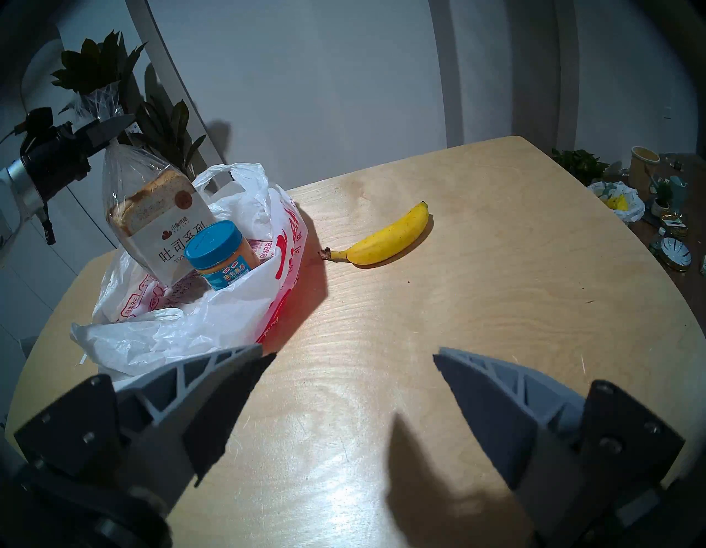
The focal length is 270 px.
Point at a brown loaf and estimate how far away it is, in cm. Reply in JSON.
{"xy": [133, 214], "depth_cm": 29.5}
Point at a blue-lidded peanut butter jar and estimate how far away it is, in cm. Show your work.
Location: (221, 255)
Edges: (196, 270), (244, 238)
Span in the image = √((244 - 196)² + (270 - 238)²) = 58 px
Actual span ≈ 7.0 cm
Distance from the camera = focal length × actual span / span in the image = 270 × 7.0 / 58 = 32.6 cm
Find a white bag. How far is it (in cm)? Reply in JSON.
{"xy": [136, 335], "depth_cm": 25.3}
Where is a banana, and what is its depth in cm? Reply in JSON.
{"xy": [395, 236], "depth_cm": 32.4}
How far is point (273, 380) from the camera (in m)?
0.266
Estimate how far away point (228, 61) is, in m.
1.213
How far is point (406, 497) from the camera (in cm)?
16.9
